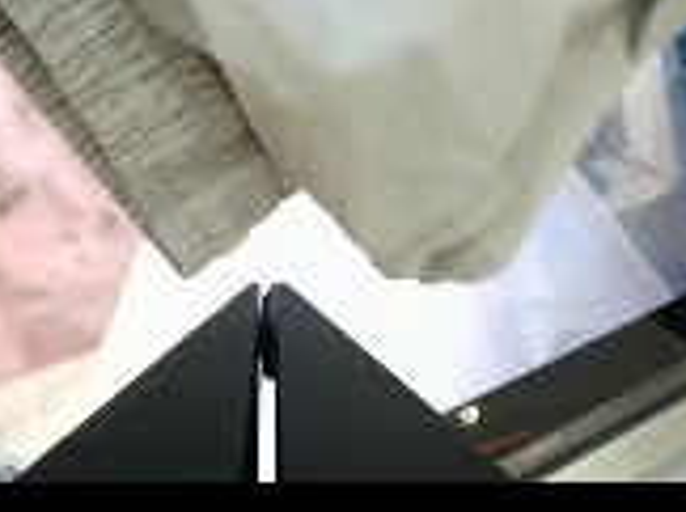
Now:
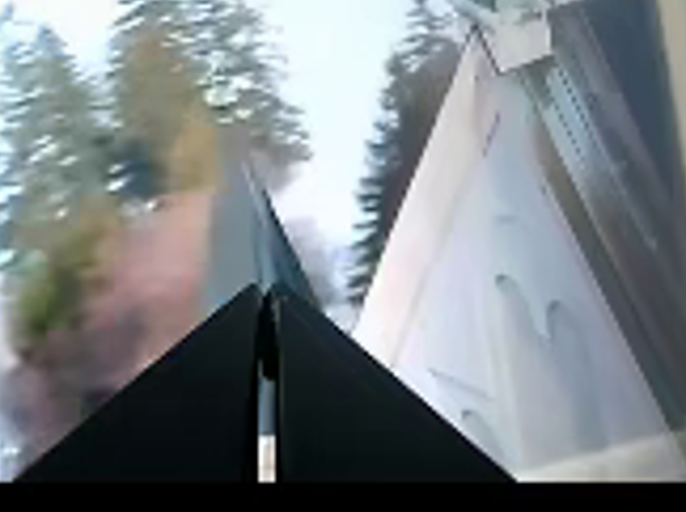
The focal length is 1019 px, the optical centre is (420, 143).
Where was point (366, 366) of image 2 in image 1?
on the gripper
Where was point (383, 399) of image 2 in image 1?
on the gripper
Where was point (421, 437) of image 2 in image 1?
on the gripper
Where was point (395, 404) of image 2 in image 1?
on the gripper
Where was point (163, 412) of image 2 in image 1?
on the gripper
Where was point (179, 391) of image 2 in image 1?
on the gripper
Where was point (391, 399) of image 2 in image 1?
on the gripper
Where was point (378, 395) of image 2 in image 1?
on the gripper
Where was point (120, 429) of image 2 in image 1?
on the gripper
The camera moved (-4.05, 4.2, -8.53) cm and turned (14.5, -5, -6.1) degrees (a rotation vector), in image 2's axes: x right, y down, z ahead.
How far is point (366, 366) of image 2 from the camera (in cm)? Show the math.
In image 1: it moves with the camera, so can't triangulate
Depth by eye ≈ 12.7 cm
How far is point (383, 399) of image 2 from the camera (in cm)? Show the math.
In image 1: it moves with the camera, so can't triangulate
Depth by eye ≈ 11.9 cm
